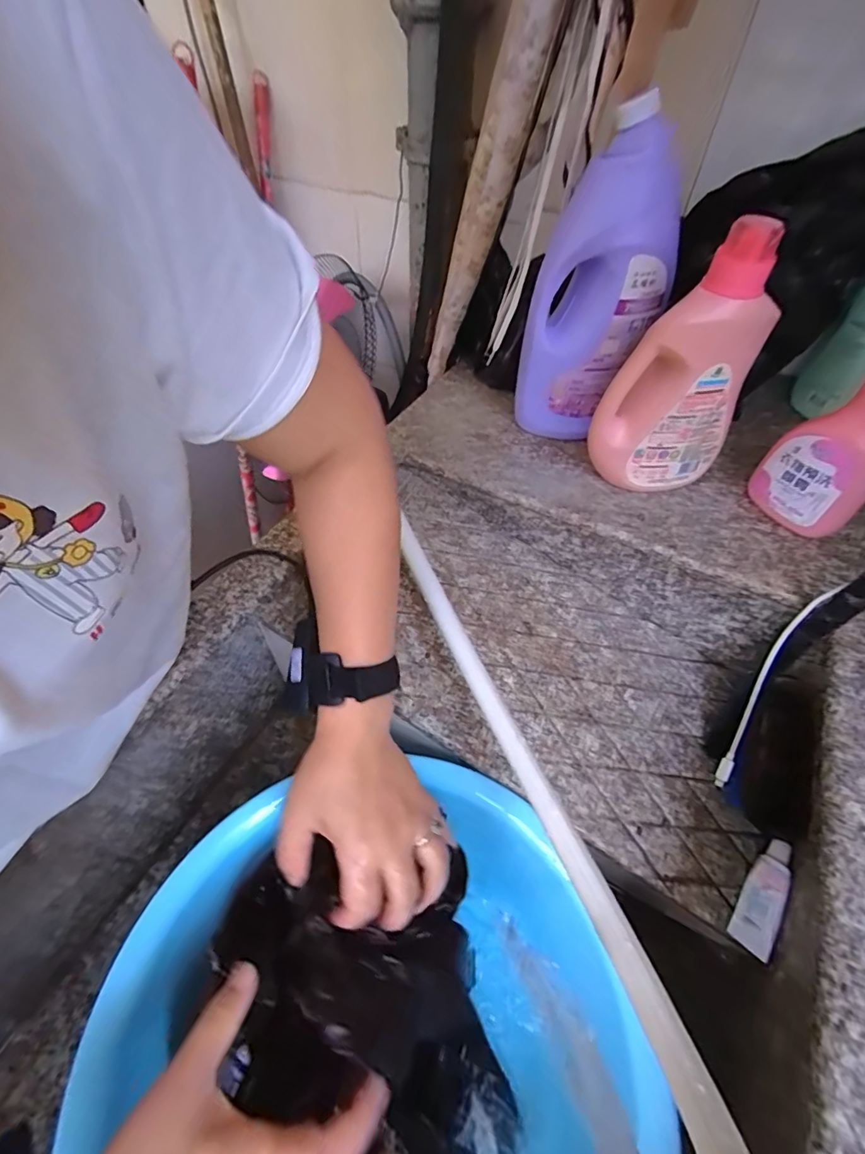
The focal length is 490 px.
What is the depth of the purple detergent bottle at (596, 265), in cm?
49.9
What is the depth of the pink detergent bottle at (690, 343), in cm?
46.2
